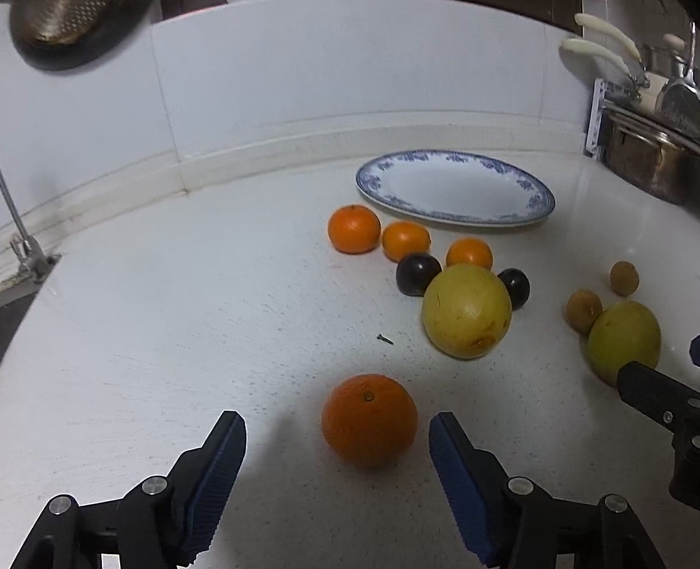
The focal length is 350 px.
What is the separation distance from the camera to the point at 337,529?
113 mm

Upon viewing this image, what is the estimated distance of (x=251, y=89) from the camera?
38.6 cm

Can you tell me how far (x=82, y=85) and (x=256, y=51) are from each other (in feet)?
0.769

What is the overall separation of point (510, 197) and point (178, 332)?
1.114ft

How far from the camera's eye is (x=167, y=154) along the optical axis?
0.400m

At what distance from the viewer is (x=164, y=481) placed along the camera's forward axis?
6.6cm

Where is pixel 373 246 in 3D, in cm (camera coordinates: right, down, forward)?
(1.8, -2.9, 26.4)

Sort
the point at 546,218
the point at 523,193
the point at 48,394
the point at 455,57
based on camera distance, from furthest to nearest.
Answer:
the point at 455,57 > the point at 523,193 > the point at 546,218 > the point at 48,394

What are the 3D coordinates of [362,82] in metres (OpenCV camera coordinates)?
(0.019, -0.276, 0.418)

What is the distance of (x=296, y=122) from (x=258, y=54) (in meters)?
0.111

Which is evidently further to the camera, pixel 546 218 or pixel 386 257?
pixel 546 218

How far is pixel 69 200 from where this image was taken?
1.220 feet

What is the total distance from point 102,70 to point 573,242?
57.0cm

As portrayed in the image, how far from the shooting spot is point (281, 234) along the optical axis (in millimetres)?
304

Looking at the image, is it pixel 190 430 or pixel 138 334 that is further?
pixel 138 334

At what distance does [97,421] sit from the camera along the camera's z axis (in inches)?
6.05

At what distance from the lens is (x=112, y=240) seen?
1.132ft

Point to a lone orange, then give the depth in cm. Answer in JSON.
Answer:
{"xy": [370, 418], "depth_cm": 12.2}
